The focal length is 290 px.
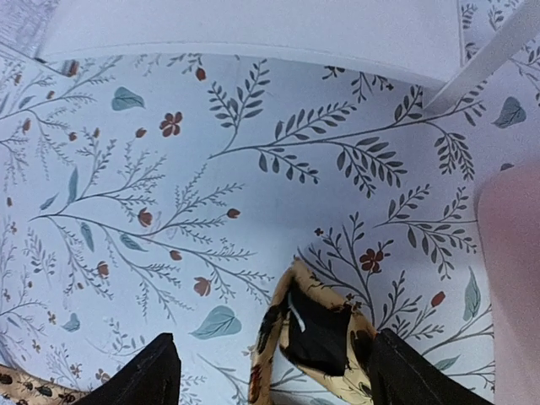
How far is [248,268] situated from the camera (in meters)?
0.16

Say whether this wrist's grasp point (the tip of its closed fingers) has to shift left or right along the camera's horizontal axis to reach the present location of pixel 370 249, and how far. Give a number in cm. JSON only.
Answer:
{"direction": "right", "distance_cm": 5.2}

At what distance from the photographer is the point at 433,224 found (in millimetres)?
141

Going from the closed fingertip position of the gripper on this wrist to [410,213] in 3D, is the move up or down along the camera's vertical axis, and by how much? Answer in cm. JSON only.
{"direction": "up", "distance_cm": 4.5}

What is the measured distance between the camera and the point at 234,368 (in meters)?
0.15

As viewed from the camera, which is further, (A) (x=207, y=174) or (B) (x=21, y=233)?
(B) (x=21, y=233)

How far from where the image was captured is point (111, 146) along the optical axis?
0.17 m

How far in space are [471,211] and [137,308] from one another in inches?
8.46

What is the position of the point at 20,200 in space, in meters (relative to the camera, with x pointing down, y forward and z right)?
(0.000, 0.193, -0.228)

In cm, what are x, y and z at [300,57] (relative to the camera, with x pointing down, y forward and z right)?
(-6.9, 12.7, 1.4)

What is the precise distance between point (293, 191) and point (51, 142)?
0.660ft

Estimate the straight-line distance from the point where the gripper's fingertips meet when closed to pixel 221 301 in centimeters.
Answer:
7.2

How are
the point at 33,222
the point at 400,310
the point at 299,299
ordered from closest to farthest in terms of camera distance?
the point at 299,299 < the point at 400,310 < the point at 33,222

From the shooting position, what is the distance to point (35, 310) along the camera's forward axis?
0.609ft

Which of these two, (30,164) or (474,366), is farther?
(30,164)

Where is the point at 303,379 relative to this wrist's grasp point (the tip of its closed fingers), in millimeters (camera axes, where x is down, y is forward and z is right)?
(54, 55, 18)

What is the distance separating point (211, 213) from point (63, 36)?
0.577 ft

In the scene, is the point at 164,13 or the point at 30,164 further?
the point at 30,164

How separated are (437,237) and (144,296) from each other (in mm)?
180

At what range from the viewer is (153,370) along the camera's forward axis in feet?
0.24

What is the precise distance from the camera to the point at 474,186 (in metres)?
0.14

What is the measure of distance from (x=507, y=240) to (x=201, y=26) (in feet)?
0.69

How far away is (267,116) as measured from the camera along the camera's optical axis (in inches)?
6.24

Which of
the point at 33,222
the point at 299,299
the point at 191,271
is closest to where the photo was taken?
the point at 299,299

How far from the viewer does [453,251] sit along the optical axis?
138 mm

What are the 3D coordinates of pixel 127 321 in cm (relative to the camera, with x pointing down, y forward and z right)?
(8.2, 16.8, -9.8)
